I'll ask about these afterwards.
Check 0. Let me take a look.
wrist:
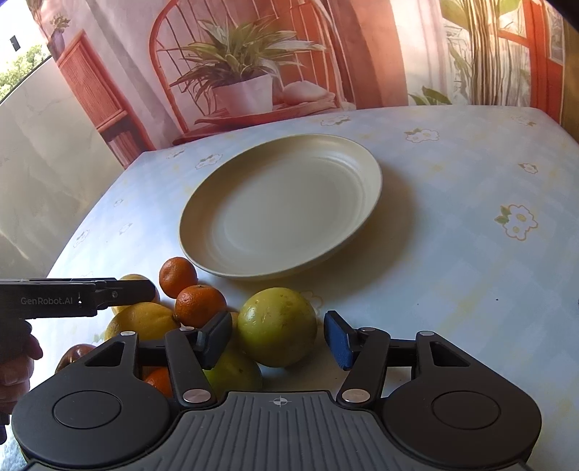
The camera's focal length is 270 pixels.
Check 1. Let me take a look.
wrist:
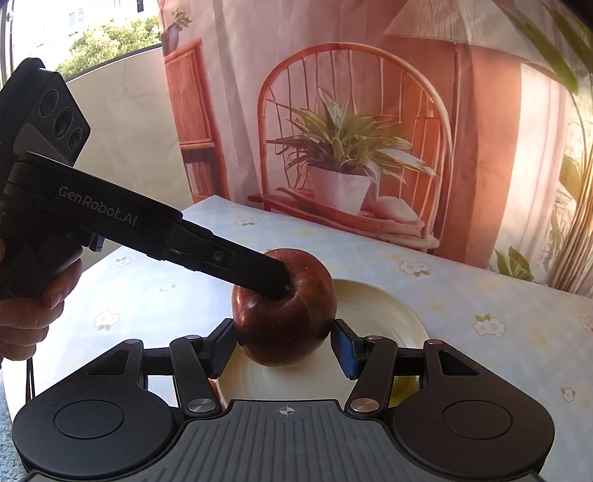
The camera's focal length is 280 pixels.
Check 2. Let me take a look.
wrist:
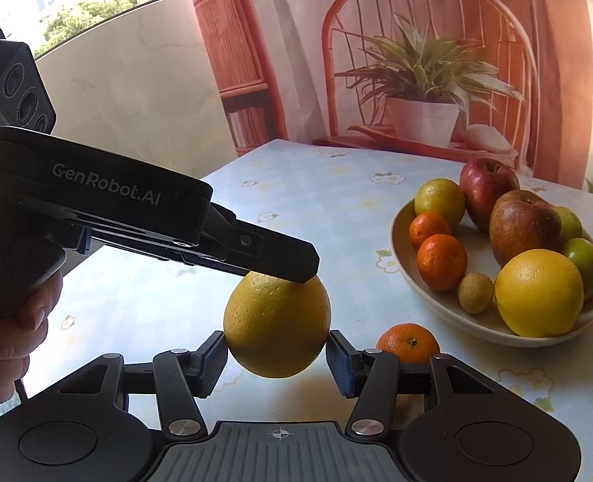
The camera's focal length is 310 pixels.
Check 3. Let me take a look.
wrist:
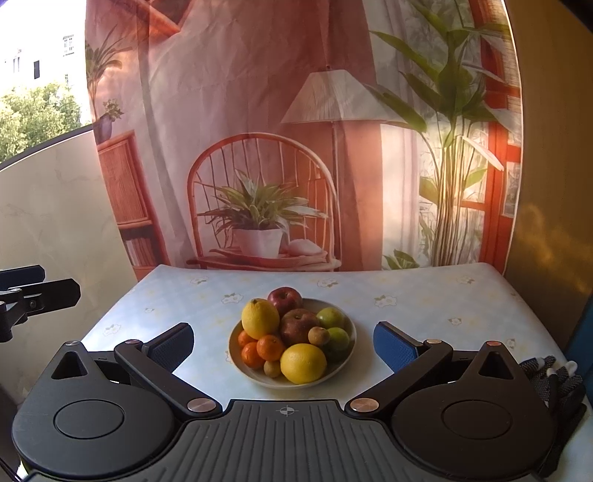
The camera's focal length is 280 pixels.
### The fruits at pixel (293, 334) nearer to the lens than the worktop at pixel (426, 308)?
yep

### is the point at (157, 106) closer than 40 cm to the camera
nope

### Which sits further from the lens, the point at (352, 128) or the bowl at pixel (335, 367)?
the point at (352, 128)

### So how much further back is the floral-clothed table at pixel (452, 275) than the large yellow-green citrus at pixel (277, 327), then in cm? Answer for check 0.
3.0 cm

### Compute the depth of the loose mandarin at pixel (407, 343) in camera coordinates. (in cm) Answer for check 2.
14.8 cm

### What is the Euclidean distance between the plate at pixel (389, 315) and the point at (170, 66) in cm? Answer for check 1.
79.5 cm

